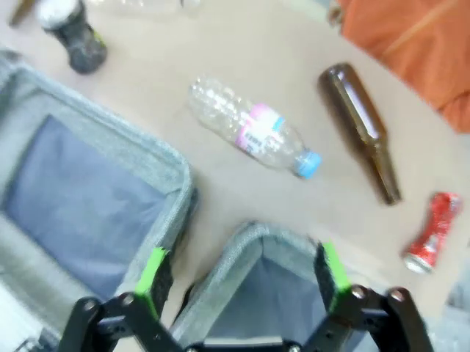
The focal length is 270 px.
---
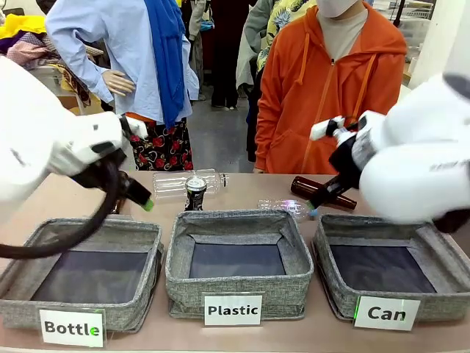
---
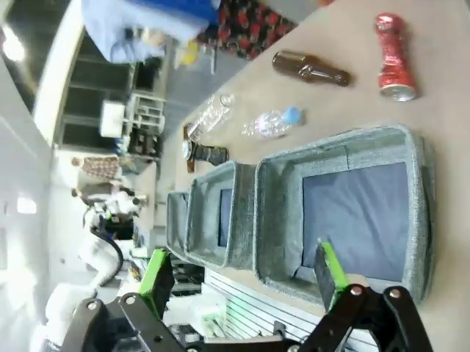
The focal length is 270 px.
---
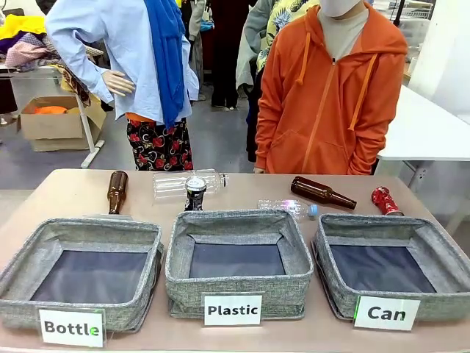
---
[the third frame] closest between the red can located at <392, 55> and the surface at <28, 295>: red can located at <392, 55>
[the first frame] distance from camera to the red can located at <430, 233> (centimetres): 29.9
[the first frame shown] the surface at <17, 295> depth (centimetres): 19.1
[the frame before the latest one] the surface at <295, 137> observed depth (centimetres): 51.9
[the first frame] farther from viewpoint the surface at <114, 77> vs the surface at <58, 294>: surface at <114, 77>
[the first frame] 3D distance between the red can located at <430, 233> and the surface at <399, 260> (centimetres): 5.9
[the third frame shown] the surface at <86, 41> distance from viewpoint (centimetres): 511.4
